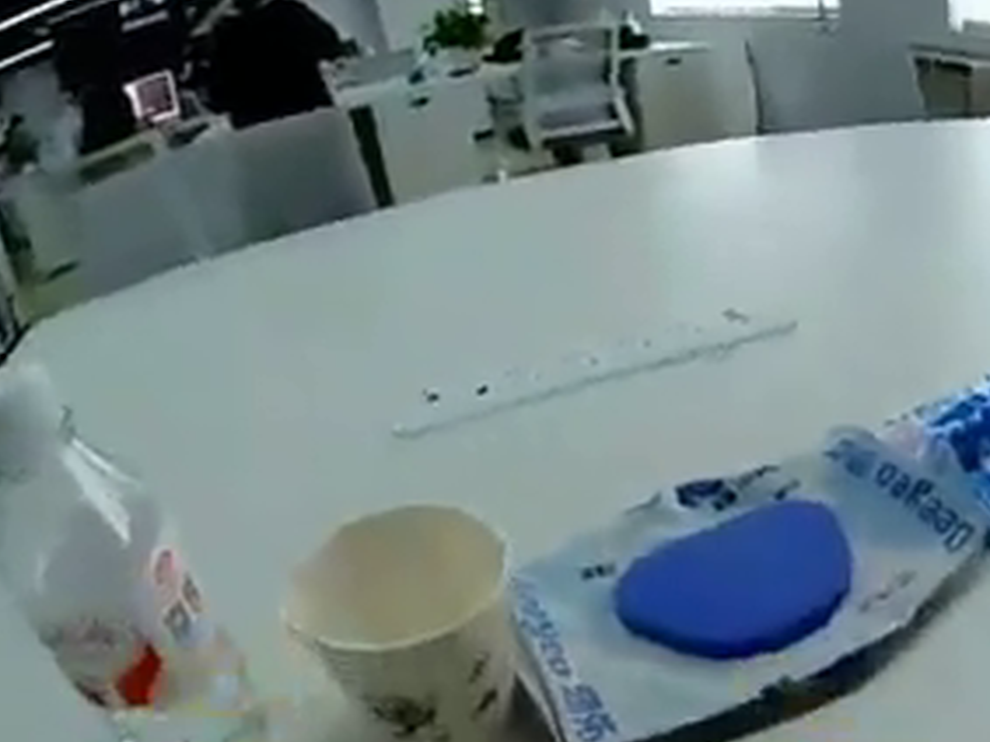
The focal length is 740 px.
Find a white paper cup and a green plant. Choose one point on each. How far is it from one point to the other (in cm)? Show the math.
White paper cup: at (400, 596), depth ≈ 25.4 cm
Green plant: at (456, 29), depth ≈ 319.1 cm
Gap in the image plane ≈ 215.0 cm
Depth gap = 319.1 - 25.4 = 293.7 cm
Straight-line distance = √(gap in the image plane² + depth gap²) = √(215.0² + 293.7²) = 364.0 cm
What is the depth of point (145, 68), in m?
2.625
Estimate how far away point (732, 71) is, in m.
3.098
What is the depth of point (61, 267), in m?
4.090
